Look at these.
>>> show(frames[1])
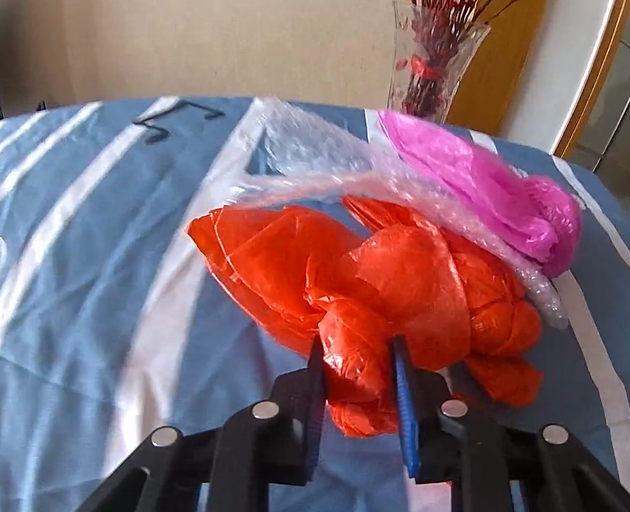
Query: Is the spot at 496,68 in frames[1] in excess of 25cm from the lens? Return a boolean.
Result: true
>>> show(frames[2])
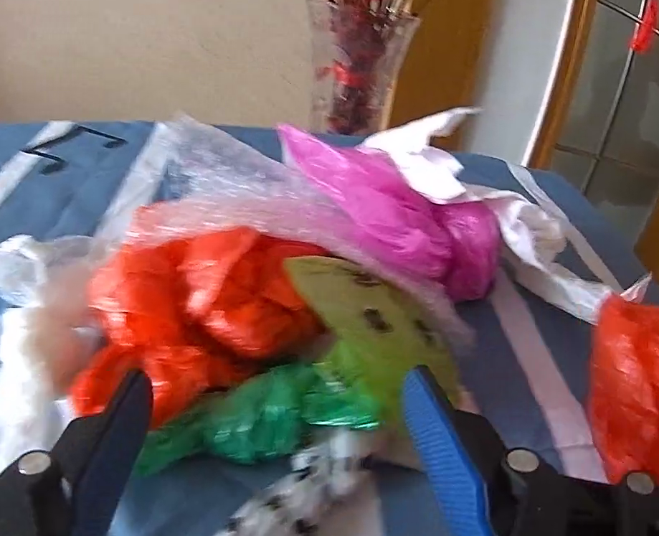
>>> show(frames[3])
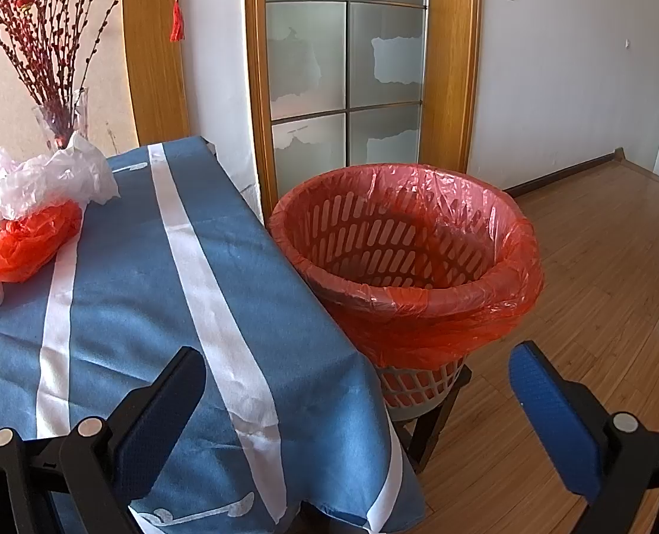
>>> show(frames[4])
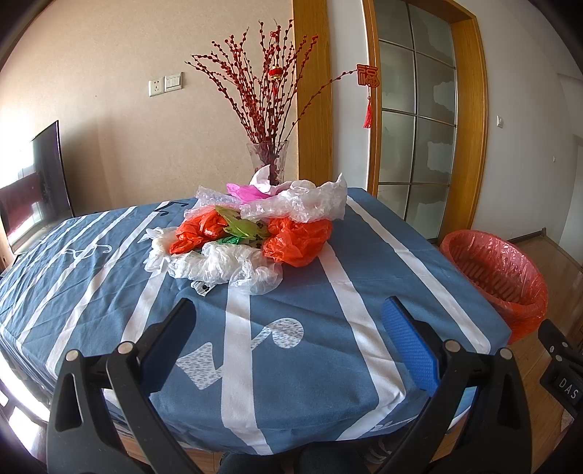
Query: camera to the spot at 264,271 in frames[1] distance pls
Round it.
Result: 12cm
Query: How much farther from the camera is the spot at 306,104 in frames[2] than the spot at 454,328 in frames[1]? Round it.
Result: 69cm
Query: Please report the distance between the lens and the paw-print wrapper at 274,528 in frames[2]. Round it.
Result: 14cm
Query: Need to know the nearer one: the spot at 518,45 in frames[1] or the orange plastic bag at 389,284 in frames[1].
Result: the orange plastic bag at 389,284 in frames[1]
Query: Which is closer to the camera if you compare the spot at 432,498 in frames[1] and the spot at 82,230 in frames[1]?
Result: the spot at 432,498 in frames[1]
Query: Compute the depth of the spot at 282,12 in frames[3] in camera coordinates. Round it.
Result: 113cm
